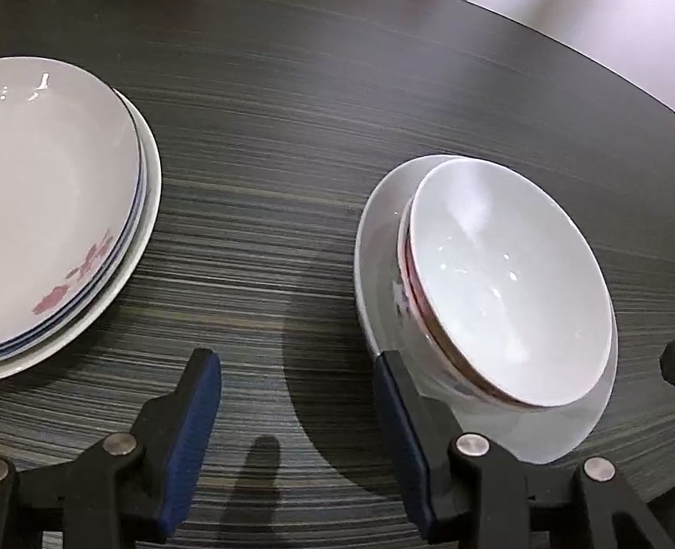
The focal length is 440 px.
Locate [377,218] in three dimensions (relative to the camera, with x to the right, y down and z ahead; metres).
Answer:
(0.016, -0.022, 0.176)

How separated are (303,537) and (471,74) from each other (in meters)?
0.400

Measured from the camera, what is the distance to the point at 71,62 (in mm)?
239

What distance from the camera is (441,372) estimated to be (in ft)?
0.474

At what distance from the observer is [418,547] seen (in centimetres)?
17.5

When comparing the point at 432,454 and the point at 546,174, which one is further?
the point at 546,174

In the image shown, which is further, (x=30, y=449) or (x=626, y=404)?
(x=626, y=404)

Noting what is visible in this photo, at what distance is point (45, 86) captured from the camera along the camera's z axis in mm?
180

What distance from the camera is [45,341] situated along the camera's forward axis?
0.440ft

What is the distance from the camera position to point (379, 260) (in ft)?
0.540

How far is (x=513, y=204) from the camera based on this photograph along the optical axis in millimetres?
192

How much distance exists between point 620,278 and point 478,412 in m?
0.247

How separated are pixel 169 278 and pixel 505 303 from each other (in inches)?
6.04

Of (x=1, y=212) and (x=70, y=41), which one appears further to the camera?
(x=70, y=41)

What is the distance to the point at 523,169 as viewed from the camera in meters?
0.330

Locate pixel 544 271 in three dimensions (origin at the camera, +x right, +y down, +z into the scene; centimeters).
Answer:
(9.6, 0.0, 18.8)

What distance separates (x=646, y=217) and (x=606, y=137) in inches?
4.42

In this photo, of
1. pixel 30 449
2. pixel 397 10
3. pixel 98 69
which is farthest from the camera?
pixel 397 10

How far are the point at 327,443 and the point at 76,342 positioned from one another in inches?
4.75

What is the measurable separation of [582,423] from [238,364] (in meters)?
0.157

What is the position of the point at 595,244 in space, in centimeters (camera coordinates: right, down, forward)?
(21.5, -2.1, 31.9)

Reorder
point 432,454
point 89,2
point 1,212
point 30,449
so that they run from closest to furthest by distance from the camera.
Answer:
point 432,454 < point 30,449 < point 1,212 < point 89,2

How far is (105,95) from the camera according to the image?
18.2 centimetres
